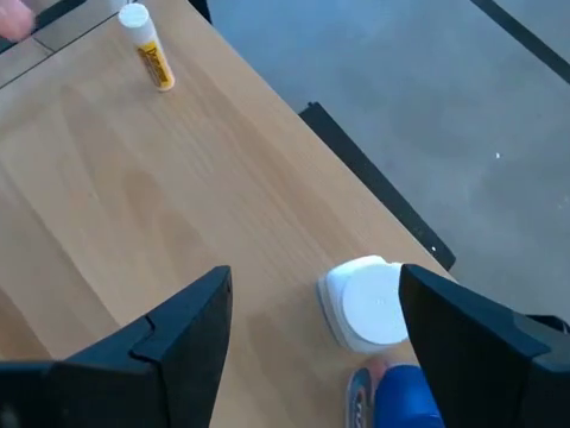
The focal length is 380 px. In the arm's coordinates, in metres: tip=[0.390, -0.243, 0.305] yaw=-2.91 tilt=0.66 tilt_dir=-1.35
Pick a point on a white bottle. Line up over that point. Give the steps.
White bottle: pixel (358, 289)
Spot straight below the gripper: (299, 311)
Gap right in the picture ~ 0.025 m
Gap up in the picture ~ 0.006 m
Picture right, in the arm's axes = (cos(yaw), sin(yaw)) = (cos(-2.91), sin(-2.91)) = (-0.973, -0.230)
Picture up, in the arm's axes = (-sin(yaw), cos(yaw)) = (0.230, -0.973)
Move = gap right * picture right + gap up * picture up = 0.025 * (-0.973, -0.230) + 0.006 * (0.230, -0.973) = (-0.023, -0.012) m
Target = tip + move = (0.390, -0.243) + (-0.023, -0.012) = (0.367, -0.255) m
Distance to move = sqrt((-0.023)**2 + (-0.012)**2) = 0.026 m
Already lined up (within 0.02 m)? 0.026 >= 0.02, so no
